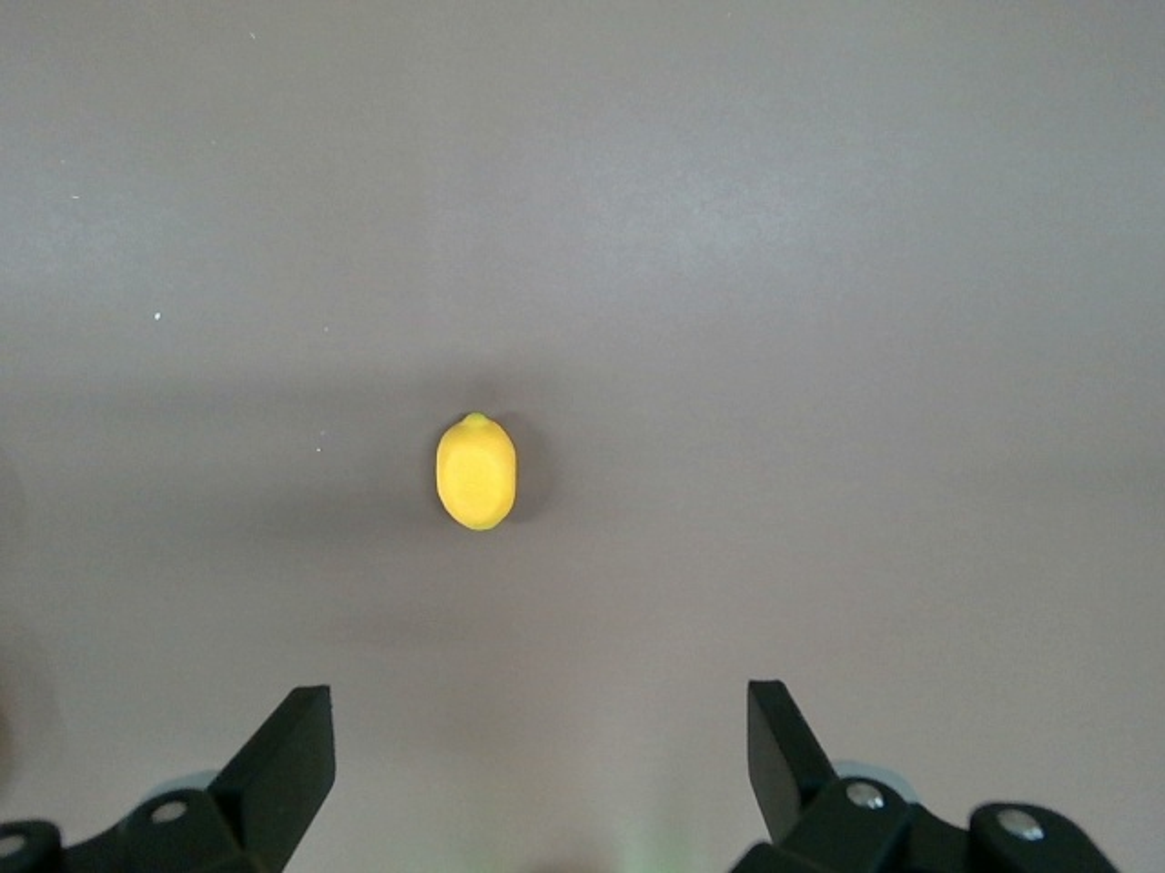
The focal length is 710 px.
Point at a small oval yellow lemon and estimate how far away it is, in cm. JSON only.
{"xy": [476, 453], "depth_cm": 51.4}
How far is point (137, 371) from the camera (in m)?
0.55
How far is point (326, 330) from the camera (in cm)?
54.9
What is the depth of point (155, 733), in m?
0.62
